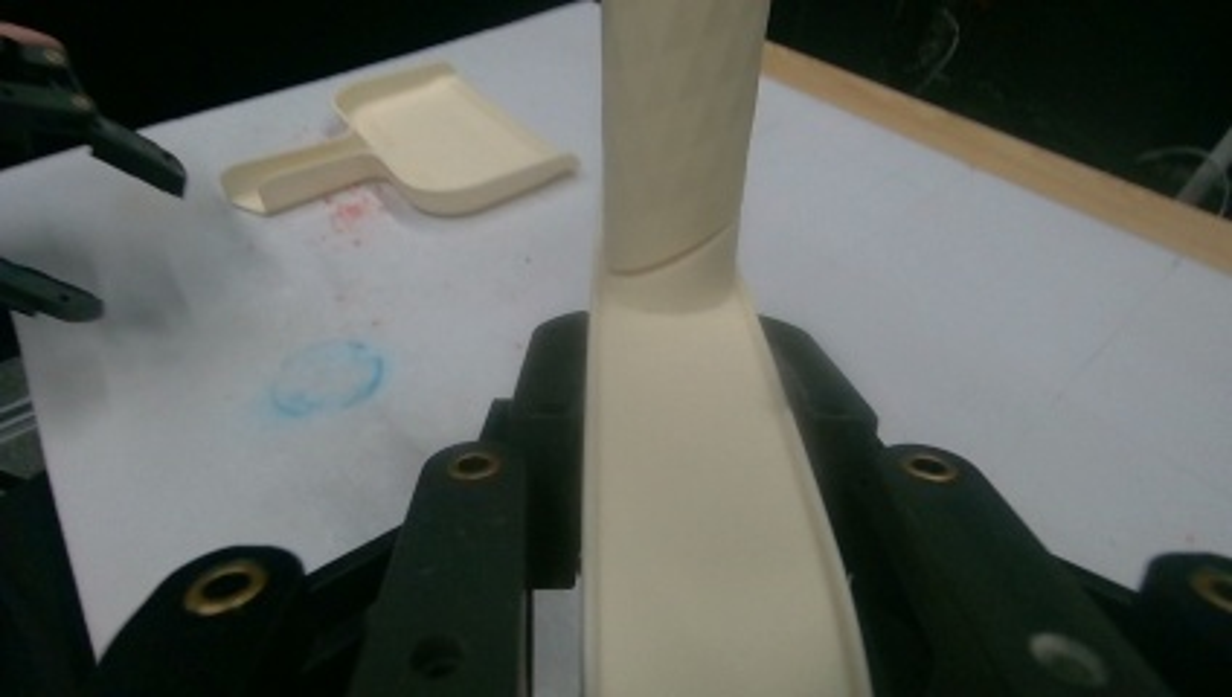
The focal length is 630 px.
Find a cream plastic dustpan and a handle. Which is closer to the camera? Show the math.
Cream plastic dustpan: pixel (434, 137), depth ≈ 42.7 cm
Handle: pixel (274, 181), depth ≈ 35.7 cm
Comparison: 35.7 < 42.7
Answer: handle
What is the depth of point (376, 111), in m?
0.454
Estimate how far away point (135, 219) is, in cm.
36.4
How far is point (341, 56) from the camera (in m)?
0.568
